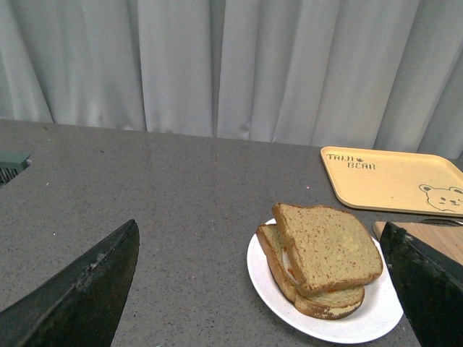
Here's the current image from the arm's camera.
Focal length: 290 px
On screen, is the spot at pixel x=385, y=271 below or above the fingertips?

Below

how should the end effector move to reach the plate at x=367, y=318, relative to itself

Right 147 millimetres, down 239 millimetres, forward 126 millimetres

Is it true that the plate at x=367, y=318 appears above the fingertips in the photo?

No

